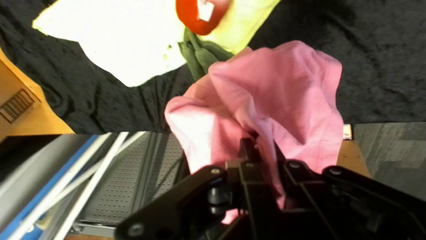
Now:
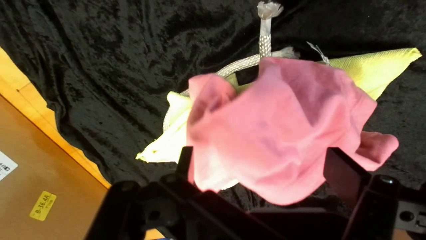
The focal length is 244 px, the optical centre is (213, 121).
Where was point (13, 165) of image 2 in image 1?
out of view
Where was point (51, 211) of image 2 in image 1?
out of view
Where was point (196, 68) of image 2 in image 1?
out of view
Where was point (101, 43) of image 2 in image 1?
out of view
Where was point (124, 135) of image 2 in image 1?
[30, 9]
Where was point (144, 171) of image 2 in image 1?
[53, 57]
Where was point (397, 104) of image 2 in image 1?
[281, 33]
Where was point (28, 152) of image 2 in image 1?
out of view
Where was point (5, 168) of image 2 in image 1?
out of view
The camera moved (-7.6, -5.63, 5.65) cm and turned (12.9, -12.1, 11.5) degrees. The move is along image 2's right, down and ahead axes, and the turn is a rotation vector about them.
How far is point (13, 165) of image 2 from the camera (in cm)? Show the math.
In image 1: out of view, so can't triangulate
Estimated depth ≈ 43.5 cm
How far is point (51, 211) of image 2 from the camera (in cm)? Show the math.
In image 1: out of view, so can't triangulate
Estimated depth ≈ 45.3 cm
